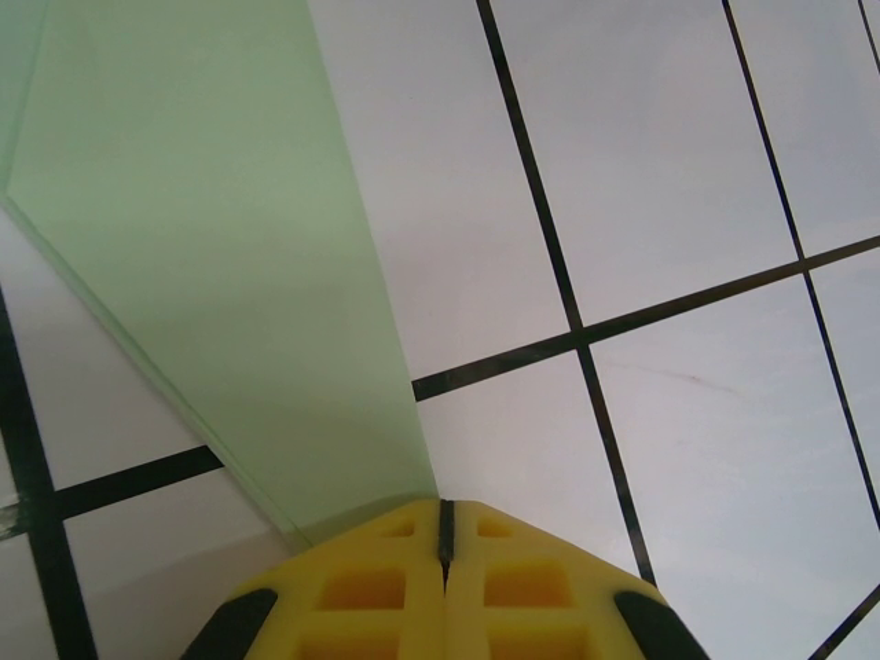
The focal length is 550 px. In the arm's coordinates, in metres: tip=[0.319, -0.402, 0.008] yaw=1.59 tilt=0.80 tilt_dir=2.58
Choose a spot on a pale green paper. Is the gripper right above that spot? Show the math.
Pale green paper: pixel (182, 182)
Spot straight below the gripper: (434, 527)
Error right in the picture ≈ -0.046 m
Error up in the picture ≈ 0.055 m
Picture right, in the arm's axes = (cos(yaw), sin(yaw)) = (cos(1.59), sin(1.59)) = (-0.019, 1.000)
Picture up, in the arm's axes = (-sin(yaw), cos(yaw)) = (-1.000, -0.019)
Move = error right × picture right + error up × picture up = -0.046 × (-0.019, 1.000) + 0.055 × (-1.000, -0.019) = (-0.054, -0.047) m
New position = tip + move = (0.319, -0.402) + (-0.054, -0.047) = (0.265, -0.449) m
Distance to move = √((-0.054)² + (-0.047)²) = 0.072 m
Lined up (within 0.02 m)? 0.072 ≥ 0.02, so no
